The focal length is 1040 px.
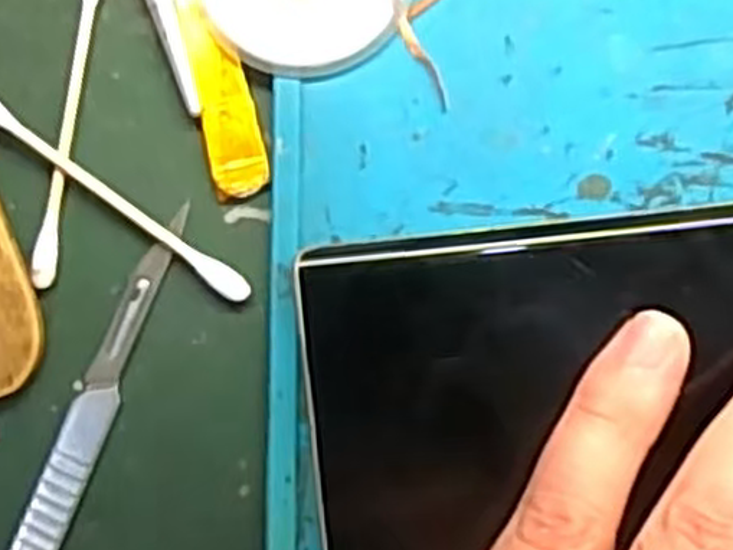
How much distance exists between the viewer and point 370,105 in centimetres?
20.9

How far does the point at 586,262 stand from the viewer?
0.660 feet

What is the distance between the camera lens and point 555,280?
0.201 metres

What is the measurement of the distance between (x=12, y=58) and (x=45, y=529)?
95 mm

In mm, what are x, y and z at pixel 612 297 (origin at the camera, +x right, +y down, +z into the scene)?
(45, 4, 201)

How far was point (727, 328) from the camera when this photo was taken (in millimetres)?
201

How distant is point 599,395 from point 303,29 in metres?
0.089

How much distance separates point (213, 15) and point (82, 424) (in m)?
0.086

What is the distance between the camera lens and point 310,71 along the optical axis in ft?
0.681

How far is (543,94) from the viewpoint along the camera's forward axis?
8.32 inches

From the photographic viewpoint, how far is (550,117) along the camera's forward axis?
211mm

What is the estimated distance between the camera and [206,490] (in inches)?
8.15

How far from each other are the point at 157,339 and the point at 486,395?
0.065m

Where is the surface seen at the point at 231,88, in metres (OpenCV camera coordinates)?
(-0.028, -0.038, 0.209)

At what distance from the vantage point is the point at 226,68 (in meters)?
0.208

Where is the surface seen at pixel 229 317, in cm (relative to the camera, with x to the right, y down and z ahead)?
(-2.8, 0.8, 20.8)

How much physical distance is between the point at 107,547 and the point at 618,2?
149mm

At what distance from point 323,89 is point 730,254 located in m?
0.083
